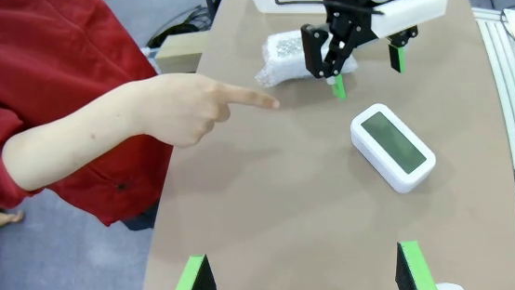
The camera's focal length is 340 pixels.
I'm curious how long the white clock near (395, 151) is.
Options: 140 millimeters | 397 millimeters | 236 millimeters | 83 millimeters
140 millimeters
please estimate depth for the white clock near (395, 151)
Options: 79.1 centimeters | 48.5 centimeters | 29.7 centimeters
48.5 centimeters
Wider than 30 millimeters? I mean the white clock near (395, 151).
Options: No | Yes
Yes
